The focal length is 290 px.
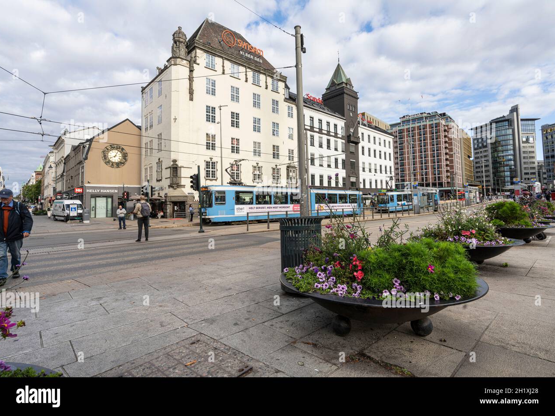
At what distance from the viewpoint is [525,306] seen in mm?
4051

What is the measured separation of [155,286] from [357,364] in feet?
13.4

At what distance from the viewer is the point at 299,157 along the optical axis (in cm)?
952

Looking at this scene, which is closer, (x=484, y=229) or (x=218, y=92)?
(x=484, y=229)

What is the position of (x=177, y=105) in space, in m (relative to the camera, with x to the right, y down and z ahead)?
(-11.57, -11.84, 33.45)

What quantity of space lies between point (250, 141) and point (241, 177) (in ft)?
18.1

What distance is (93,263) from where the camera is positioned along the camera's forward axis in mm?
7838

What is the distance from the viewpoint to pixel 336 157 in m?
51.4

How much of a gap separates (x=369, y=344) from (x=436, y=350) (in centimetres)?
64

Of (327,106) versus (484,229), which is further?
(327,106)

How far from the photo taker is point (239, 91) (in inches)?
1515

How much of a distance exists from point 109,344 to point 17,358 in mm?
788

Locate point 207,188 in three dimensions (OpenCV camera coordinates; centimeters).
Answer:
(-581, -161, 2399)

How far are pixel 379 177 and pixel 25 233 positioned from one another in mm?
62168

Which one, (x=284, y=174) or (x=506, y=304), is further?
(x=284, y=174)

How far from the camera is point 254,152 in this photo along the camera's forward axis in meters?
40.3

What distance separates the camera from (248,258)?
827 cm

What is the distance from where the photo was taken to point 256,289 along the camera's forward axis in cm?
519

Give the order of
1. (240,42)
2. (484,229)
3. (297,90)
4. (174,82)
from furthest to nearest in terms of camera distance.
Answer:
(240,42) → (174,82) → (297,90) → (484,229)

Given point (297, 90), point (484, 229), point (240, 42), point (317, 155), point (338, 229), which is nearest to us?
point (338, 229)

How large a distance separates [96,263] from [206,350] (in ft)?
21.2

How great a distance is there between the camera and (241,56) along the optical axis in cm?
3943

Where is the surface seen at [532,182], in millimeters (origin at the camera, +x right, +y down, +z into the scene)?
(44844, -4571, 51052)
